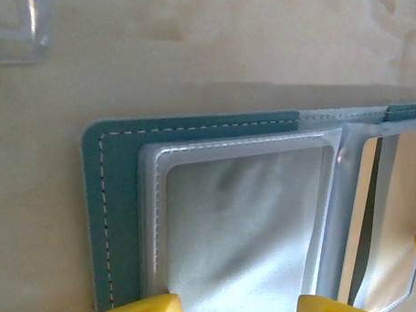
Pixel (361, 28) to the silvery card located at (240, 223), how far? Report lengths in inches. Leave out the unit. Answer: 3.1
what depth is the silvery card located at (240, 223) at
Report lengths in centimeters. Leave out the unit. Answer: 10.0
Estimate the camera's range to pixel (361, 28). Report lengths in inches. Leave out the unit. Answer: 4.8
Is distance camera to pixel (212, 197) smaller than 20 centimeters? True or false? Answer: True
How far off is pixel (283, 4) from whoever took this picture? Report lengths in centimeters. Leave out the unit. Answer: 10.2
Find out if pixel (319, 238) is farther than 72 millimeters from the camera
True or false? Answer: True
